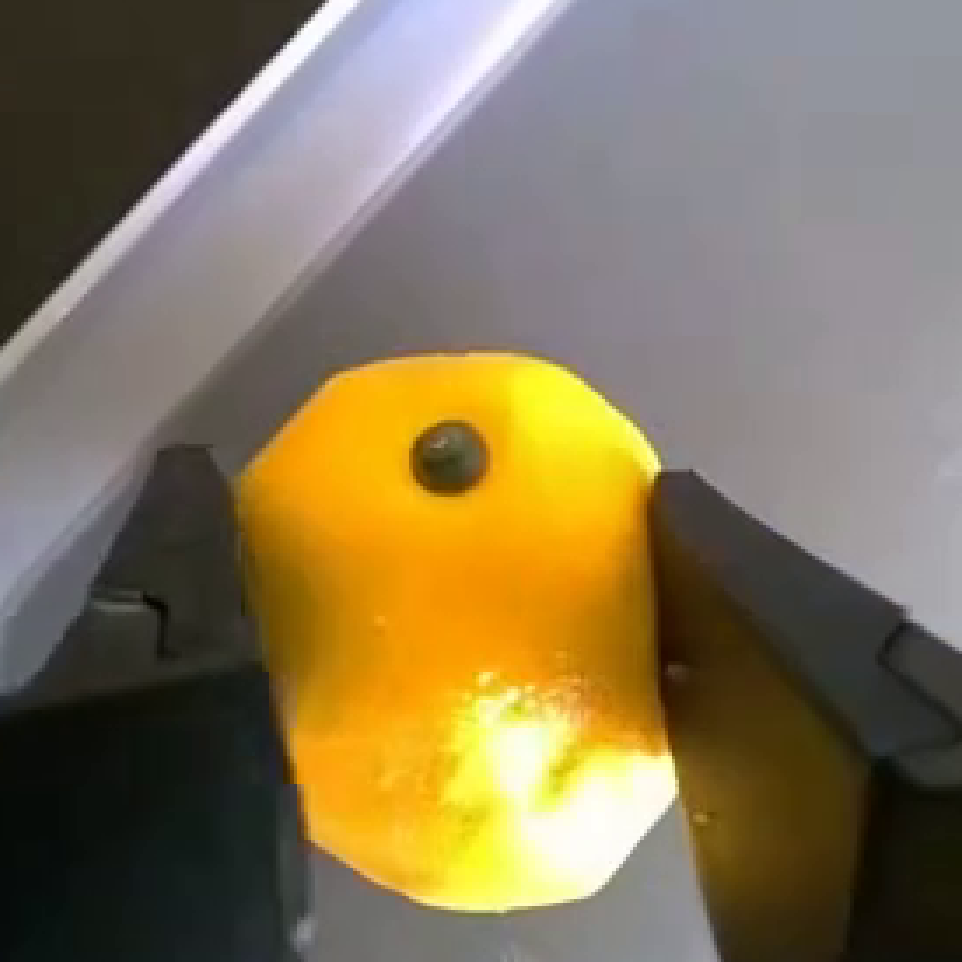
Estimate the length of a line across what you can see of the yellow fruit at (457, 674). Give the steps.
Actual span ≈ 4.9 cm
Endpoints: (441, 359), (470, 908)
Apparent span = sqrt((470 - 441)^2 + (908 - 359)^2) = 550 px
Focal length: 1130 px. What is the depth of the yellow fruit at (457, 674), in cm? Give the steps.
Depth = focal length * actual span / apparent span = 1130 * 4.9 / 550 = 10.1 cm
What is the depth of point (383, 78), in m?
0.152
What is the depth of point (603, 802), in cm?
9.6
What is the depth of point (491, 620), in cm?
9.2
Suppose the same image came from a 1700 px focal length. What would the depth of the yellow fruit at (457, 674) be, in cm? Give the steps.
Depth = focal length * actual span / apparent span = 1700 * 4.9 / 550 = 15.1 cm
